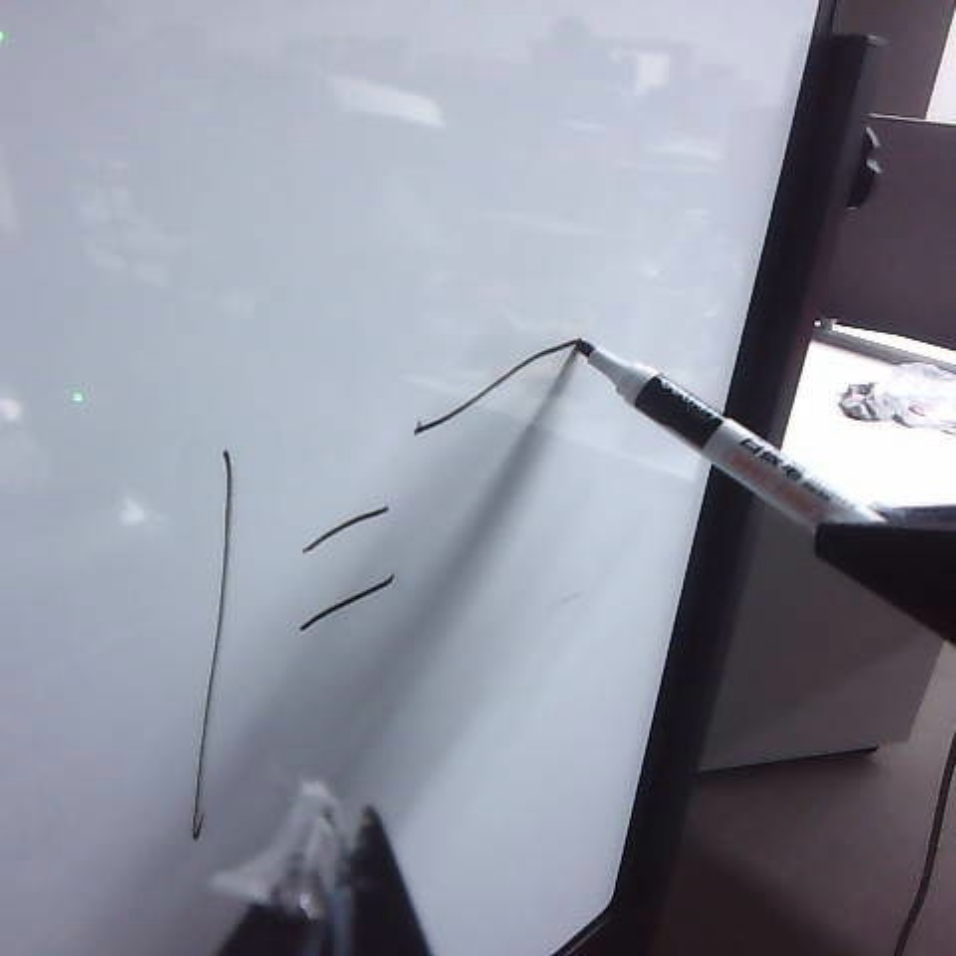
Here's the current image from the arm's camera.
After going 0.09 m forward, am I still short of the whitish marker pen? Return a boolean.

True

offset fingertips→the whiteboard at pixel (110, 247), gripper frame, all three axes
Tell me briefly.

It needs 0.061 m left, 0.028 m up and 0.131 m forward.

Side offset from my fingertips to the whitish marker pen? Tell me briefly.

0.102 m right, approximately.

